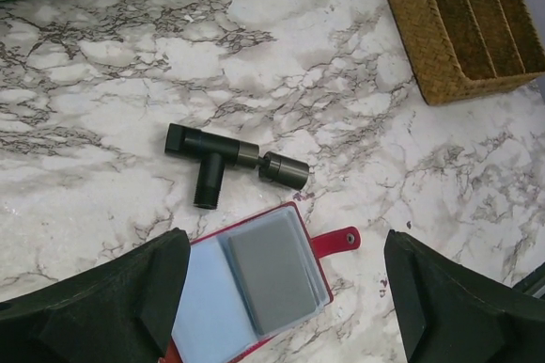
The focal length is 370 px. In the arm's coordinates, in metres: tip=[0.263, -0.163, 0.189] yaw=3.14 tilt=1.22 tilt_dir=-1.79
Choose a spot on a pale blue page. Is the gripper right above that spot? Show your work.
Pale blue page: pixel (212, 330)
Going straight down, the gripper lands at: (183, 271)
Error right in the picture ≈ 0.024 m
Error up in the picture ≈ -0.045 m
Picture right, in the arm's axes = (cos(yaw), sin(yaw)) = (cos(3.14), sin(3.14)) = (-1.000, 0.002)
Picture up, in the arm's axes = (-sin(yaw), cos(yaw)) = (-0.002, -1.000)
Move = error right × picture right + error up × picture up = 0.024 × (-1.000, 0.002) + (-0.045) × (-0.002, -1.000) = (-0.024, 0.045) m
Target = tip + move = (0.263, -0.163) + (-0.024, 0.045) = (0.239, -0.118) m
Distance to move = √((-0.024)² + 0.045²) = 0.051 m
Lined up (within 0.02 m)? 0.051 ≥ 0.02, so no
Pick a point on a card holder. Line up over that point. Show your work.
Card holder: pixel (246, 282)
Going straight down, the gripper lands at: (183, 271)
Error right in the picture ≈ 0.048 m
Error up in the picture ≈ -0.009 m
Picture right, in the arm's axes = (cos(yaw), sin(yaw)) = (cos(3.14), sin(3.14)) = (-1.000, 0.002)
Picture up, in the arm's axes = (-sin(yaw), cos(yaw)) = (-0.002, -1.000)
Move = error right × picture right + error up × picture up = 0.048 × (-1.000, 0.002) + (-0.009) × (-0.002, -1.000) = (-0.048, 0.009) m
Target = tip + move = (0.263, -0.163) + (-0.048, 0.009) = (0.215, -0.154) m
Distance to move = √((-0.048)² + 0.009²) = 0.049 m
Lined up before moving (within 0.02 m)? 0.049 ≥ 0.02, so no
